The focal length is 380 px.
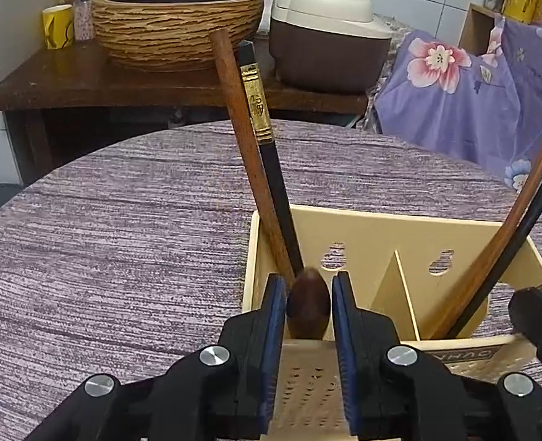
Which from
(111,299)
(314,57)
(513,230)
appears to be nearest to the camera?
(513,230)

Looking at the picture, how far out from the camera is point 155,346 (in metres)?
0.27

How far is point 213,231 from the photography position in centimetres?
37.1

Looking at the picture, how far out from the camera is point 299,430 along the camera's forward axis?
19.6 cm

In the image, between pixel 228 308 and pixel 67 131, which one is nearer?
pixel 228 308

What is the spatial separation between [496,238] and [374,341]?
0.13 metres

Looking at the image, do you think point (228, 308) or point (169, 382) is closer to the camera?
point (169, 382)

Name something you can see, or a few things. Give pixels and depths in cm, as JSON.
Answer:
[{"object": "round table", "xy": [92, 243], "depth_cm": 34.0}, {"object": "beige perforated plastic caddy", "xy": [389, 234], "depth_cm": 17.8}]

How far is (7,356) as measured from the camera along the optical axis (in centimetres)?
23.7

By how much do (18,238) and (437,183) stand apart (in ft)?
1.66

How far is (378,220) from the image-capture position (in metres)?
0.17

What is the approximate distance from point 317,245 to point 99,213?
0.913 feet

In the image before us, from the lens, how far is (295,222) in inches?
6.85

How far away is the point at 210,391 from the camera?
75 millimetres

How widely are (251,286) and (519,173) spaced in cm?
91.6

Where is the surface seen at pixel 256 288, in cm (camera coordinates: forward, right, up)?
(14.2, -0.6, -2.6)

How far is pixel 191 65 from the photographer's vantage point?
2.224 ft

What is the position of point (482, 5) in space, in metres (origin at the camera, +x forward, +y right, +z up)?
(0.974, 0.701, 0.715)
